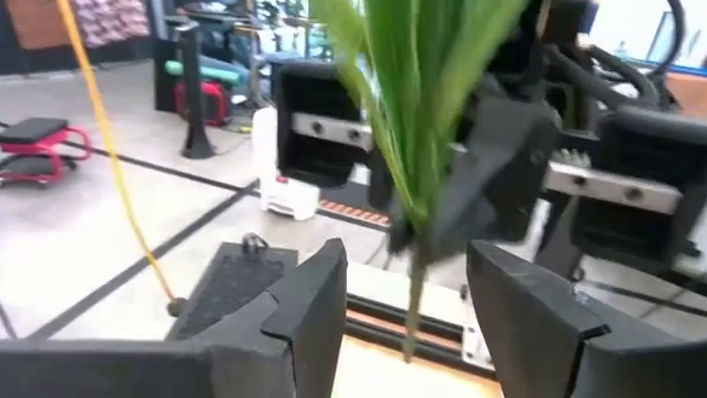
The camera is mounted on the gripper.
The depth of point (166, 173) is 300 cm.
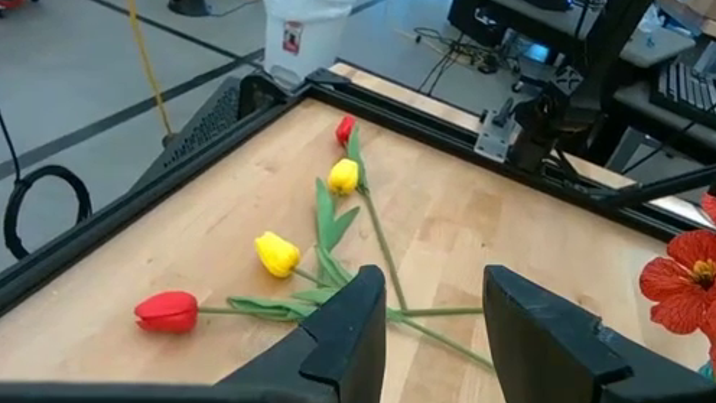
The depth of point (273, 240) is 45 cm.
